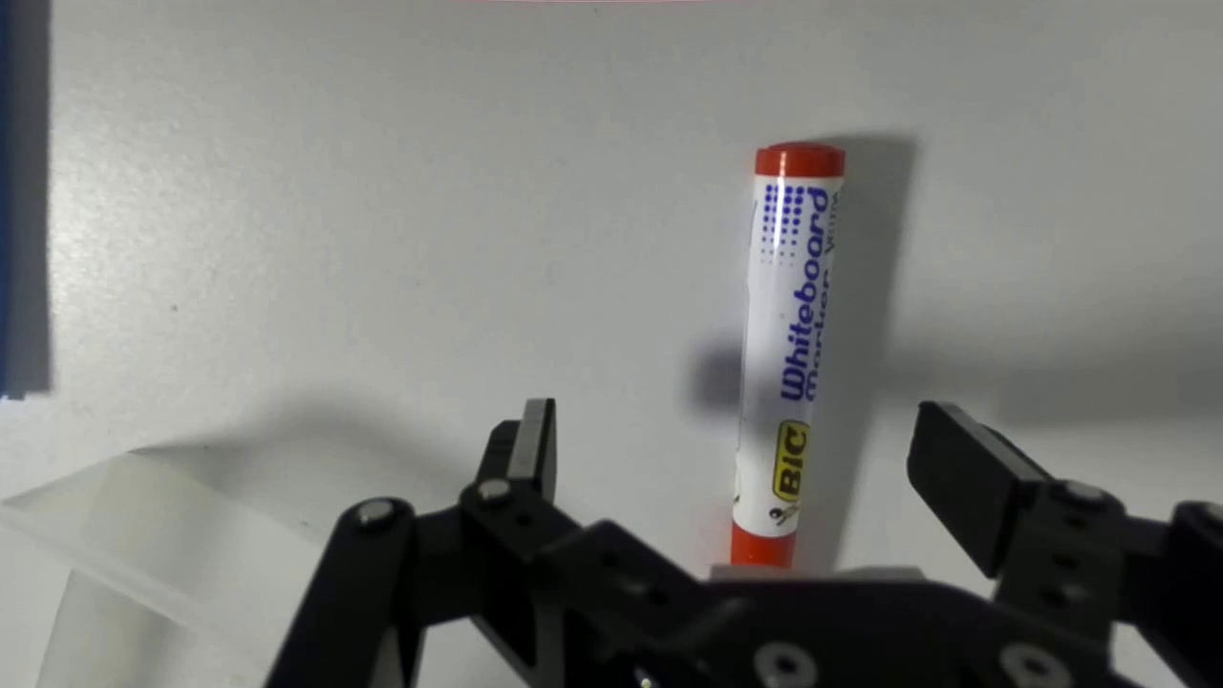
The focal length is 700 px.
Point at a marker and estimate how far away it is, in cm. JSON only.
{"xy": [800, 168], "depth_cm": 15.9}
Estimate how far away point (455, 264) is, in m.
0.19
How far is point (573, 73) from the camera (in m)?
0.17
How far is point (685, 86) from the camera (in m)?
0.17
